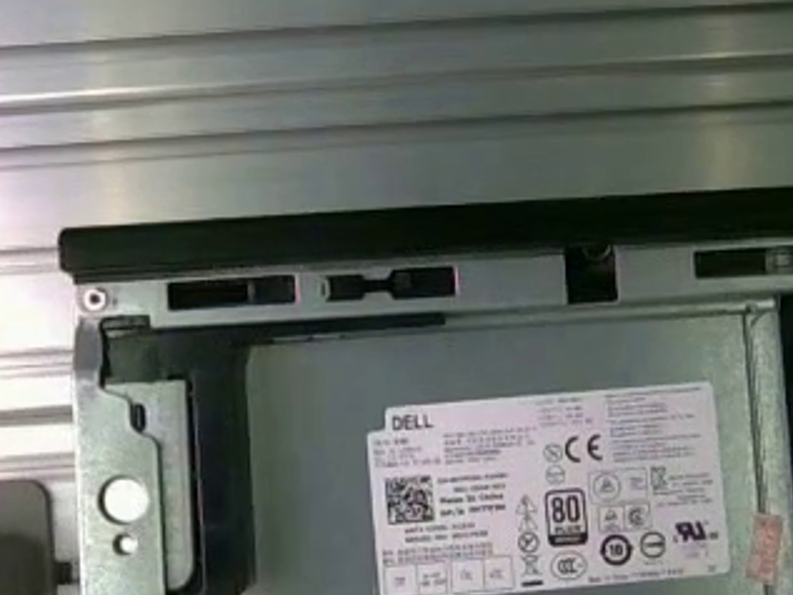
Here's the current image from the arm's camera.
The estimated width of the white label at pixel (541, 491) is 4 cm.
Measured end to end, the white label at pixel (541, 491) is approximately 8 cm.
From the lens, the white label at pixel (541, 491) is about 22 cm away.
